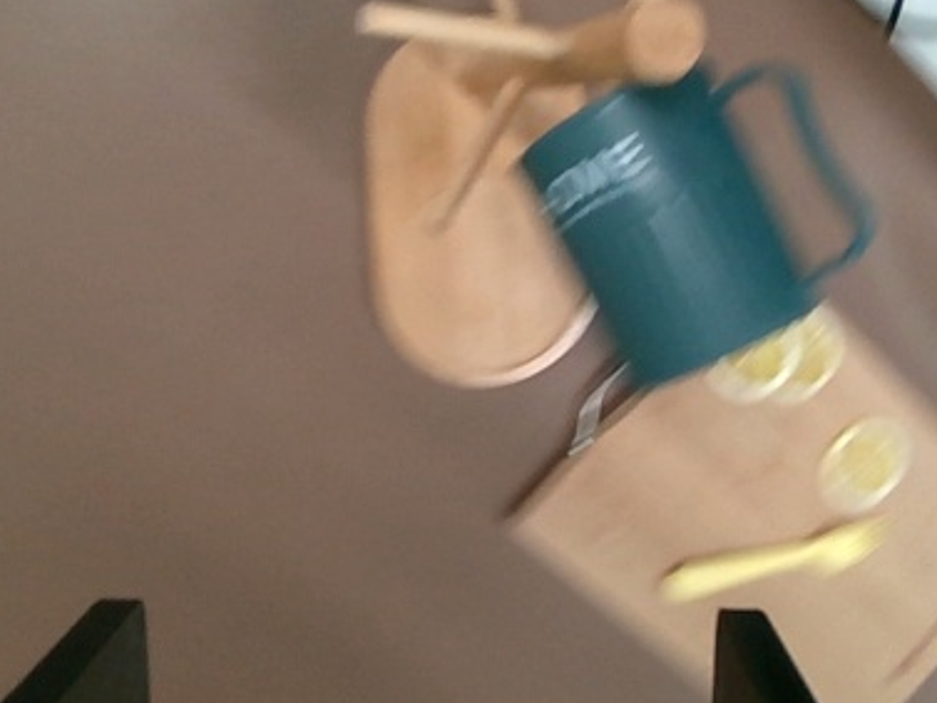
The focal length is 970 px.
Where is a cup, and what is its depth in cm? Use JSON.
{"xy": [674, 227], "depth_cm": 31.0}
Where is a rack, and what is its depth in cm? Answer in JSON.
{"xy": [458, 227], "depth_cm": 57.0}
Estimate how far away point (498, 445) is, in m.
0.61
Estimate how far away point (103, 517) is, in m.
0.56
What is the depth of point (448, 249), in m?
0.57
